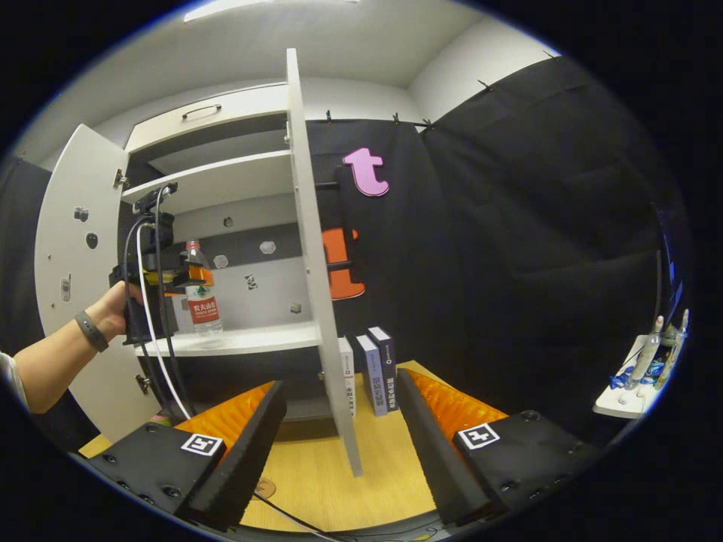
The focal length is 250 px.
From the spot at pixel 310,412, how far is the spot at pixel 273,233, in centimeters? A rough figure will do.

66

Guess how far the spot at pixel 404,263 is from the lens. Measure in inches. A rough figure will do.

42

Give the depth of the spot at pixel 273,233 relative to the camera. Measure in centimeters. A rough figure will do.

79

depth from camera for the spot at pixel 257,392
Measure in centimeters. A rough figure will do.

12

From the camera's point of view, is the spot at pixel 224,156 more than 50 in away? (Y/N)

N

